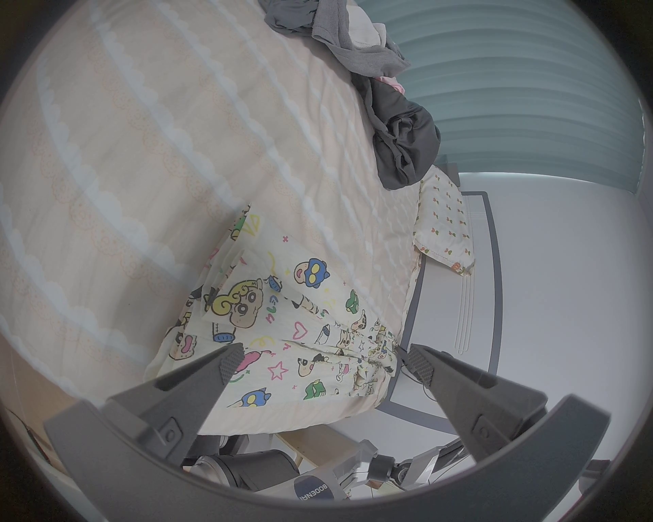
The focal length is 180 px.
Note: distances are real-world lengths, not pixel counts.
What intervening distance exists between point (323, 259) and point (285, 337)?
0.121 metres

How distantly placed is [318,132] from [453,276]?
3.102ft

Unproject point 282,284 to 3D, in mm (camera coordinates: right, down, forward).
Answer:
(-46, 25, 184)

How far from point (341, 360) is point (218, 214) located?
28.9 cm

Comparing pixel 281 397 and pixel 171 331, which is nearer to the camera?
pixel 171 331

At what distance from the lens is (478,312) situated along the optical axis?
25.52 inches

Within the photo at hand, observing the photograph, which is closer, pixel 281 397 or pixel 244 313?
pixel 244 313

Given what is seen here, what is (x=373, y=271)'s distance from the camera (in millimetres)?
400

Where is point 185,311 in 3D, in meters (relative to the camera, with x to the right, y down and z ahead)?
(-0.116, 0.042, 0.120)

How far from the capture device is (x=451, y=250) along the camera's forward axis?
0.749m

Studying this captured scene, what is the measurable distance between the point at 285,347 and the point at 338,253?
16.4cm

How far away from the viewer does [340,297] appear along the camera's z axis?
11.13 inches

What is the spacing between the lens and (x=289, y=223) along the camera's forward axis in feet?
0.675

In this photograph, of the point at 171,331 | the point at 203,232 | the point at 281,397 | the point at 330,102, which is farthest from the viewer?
the point at 330,102

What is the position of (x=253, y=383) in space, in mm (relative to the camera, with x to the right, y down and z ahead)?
(-79, 135, 162)

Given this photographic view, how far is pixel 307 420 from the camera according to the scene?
10.23 inches

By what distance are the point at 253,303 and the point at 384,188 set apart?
440mm

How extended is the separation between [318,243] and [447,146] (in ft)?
5.370

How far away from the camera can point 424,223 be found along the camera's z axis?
0.744 m

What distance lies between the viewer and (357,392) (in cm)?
36.9

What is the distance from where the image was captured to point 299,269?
208 millimetres

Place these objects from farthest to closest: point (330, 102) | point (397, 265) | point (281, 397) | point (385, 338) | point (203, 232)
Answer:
1. point (397, 265)
2. point (385, 338)
3. point (330, 102)
4. point (281, 397)
5. point (203, 232)

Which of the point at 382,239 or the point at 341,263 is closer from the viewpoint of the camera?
the point at 341,263
